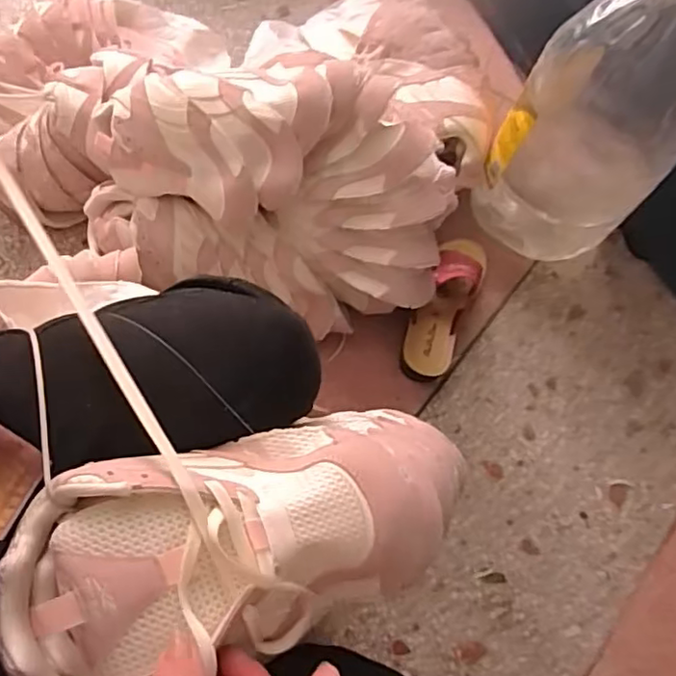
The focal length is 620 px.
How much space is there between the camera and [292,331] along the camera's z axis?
412 millimetres

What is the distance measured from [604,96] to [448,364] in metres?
0.360

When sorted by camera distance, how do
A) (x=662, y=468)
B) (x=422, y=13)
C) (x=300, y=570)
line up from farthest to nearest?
1. (x=422, y=13)
2. (x=662, y=468)
3. (x=300, y=570)

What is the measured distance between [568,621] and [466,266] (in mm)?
449

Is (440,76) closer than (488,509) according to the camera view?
No

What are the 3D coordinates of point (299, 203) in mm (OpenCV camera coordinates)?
(-56, -160, 748)

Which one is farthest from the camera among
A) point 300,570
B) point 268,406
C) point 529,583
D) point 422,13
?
point 422,13

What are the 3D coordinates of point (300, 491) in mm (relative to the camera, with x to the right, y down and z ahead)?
(-24, 82, 330)

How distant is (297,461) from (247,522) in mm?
54

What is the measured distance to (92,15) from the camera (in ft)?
2.816

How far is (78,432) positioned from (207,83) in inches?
19.38

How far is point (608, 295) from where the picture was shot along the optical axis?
990 millimetres

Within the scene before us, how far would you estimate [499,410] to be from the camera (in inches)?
34.99

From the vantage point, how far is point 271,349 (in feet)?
1.304

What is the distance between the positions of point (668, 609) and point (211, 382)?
0.702 m

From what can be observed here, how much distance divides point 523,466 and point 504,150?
0.419 meters

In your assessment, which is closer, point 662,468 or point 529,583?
point 529,583

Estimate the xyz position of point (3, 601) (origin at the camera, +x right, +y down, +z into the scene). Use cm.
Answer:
(-17.1, 13.4, 28.5)

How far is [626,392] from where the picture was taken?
0.929 m

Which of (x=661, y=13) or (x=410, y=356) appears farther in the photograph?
(x=410, y=356)

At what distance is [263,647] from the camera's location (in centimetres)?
32.3

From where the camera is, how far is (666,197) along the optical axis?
94.2 cm

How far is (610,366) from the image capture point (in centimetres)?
94.4
